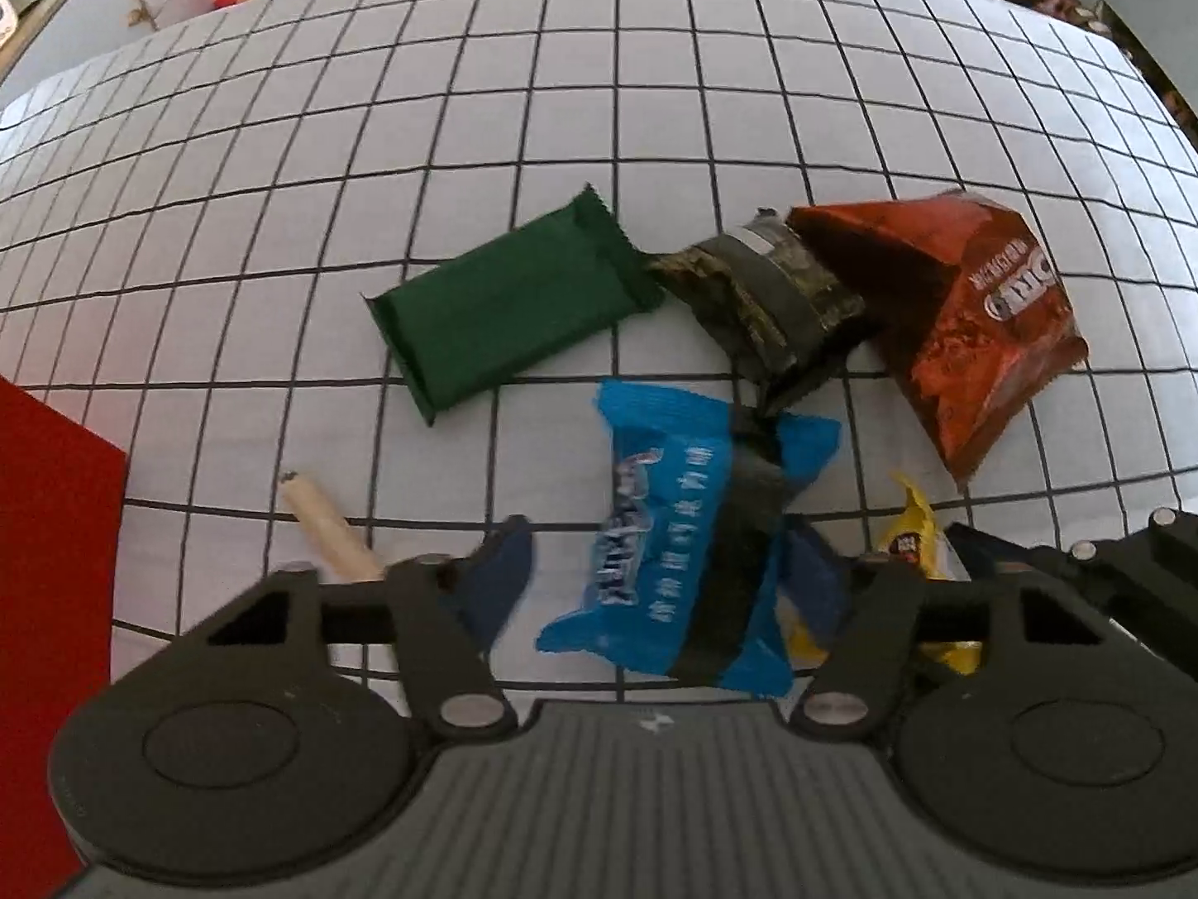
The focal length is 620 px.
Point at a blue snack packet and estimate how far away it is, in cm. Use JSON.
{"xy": [686, 554], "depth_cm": 13.3}
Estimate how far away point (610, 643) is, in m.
0.13
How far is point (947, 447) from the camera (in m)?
0.16
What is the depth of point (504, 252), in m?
0.20
